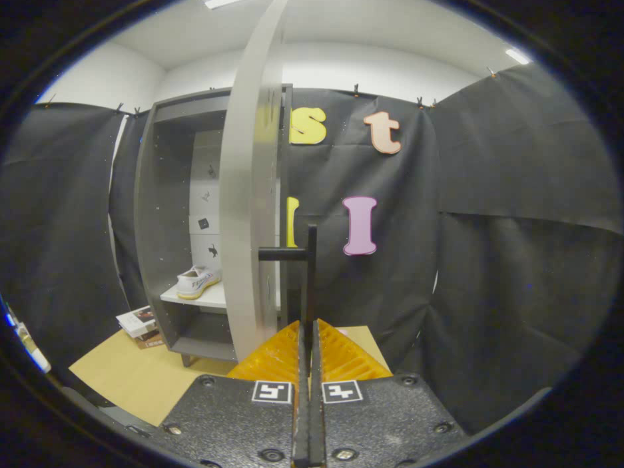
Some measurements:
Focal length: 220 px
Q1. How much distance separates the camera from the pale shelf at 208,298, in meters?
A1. 0.512 meters

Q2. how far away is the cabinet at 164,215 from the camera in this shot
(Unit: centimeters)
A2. 54.1 centimeters

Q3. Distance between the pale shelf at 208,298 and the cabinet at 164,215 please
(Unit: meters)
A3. 0.312 meters

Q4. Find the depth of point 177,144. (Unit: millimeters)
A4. 565 millimeters

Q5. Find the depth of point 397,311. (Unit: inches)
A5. 39.9 inches

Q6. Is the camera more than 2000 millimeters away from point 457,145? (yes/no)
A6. no

